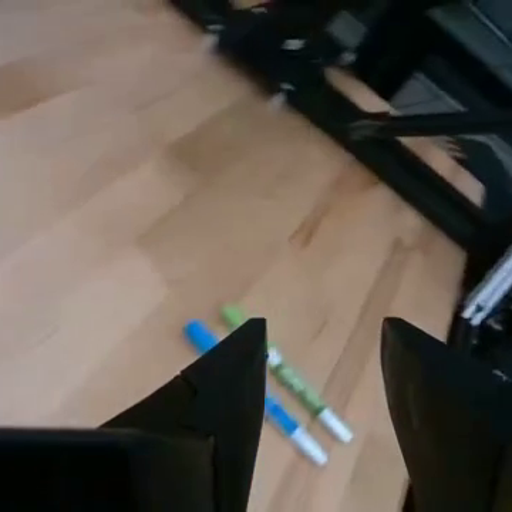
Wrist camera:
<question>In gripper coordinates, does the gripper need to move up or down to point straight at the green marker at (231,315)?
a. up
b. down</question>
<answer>b</answer>
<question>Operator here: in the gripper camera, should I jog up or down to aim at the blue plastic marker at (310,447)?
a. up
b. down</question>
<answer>b</answer>
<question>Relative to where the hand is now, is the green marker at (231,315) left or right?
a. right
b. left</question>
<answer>b</answer>
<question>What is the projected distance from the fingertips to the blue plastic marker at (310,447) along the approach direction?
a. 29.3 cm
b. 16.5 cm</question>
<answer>b</answer>
